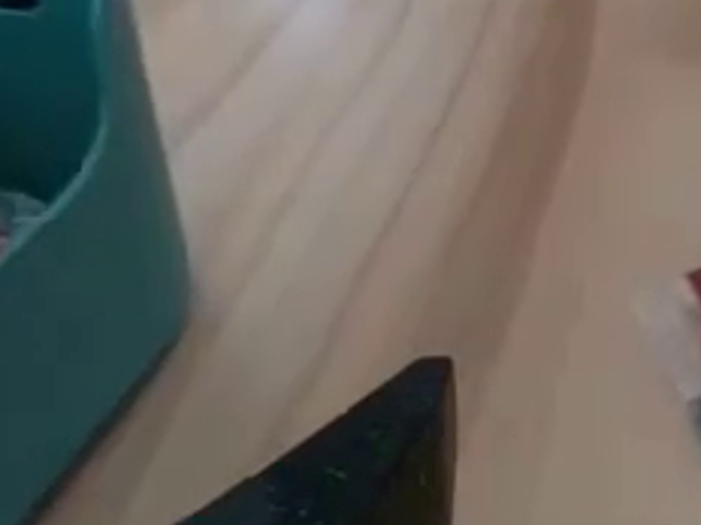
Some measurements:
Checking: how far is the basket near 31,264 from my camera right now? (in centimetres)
22.6 cm, roughly.
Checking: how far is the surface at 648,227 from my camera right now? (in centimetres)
29.6 cm, roughly.
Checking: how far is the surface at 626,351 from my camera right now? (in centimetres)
26.1 cm, roughly.
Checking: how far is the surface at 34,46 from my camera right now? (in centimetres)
30.0 cm, roughly.
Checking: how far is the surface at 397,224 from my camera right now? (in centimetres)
32.3 cm, roughly.
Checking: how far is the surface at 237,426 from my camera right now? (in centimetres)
27.4 cm, roughly.
